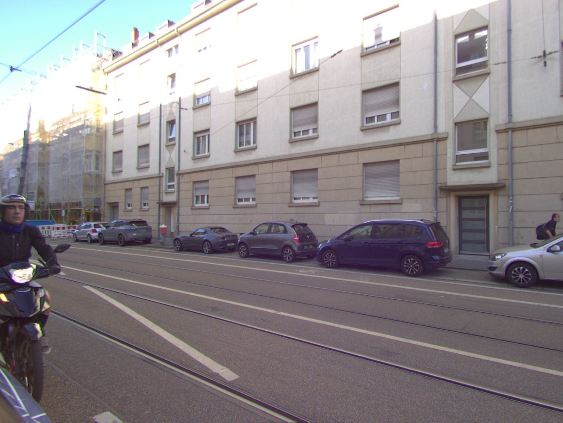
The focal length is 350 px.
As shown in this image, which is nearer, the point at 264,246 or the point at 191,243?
the point at 264,246

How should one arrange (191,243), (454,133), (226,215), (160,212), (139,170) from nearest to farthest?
(454,133)
(191,243)
(226,215)
(160,212)
(139,170)

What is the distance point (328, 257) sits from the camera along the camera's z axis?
39.2 ft

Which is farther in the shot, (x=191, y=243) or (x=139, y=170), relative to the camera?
(x=139, y=170)

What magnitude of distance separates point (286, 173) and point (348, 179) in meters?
3.66

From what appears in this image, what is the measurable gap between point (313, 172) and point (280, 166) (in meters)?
2.03

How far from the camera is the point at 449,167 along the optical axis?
1332 centimetres

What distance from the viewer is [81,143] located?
3054 centimetres

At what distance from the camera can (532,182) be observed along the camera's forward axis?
457 inches

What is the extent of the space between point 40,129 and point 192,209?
1002 inches

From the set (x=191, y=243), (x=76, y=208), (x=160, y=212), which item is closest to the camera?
(x=191, y=243)

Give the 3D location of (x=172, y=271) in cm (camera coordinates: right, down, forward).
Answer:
(-325, 173, 1056)

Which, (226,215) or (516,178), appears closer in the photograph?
(516,178)

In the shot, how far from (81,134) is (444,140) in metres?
29.3

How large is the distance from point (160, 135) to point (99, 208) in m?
10.0

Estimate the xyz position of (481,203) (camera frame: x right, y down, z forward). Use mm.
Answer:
(7539, -271, 13036)

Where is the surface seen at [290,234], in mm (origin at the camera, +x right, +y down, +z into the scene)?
(344, 866, 13482)

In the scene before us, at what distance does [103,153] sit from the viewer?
3158cm

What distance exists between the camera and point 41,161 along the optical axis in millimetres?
40460

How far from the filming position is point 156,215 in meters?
26.2

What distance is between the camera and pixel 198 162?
75.8ft

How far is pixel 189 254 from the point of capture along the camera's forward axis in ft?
56.8

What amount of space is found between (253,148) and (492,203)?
40.1 ft
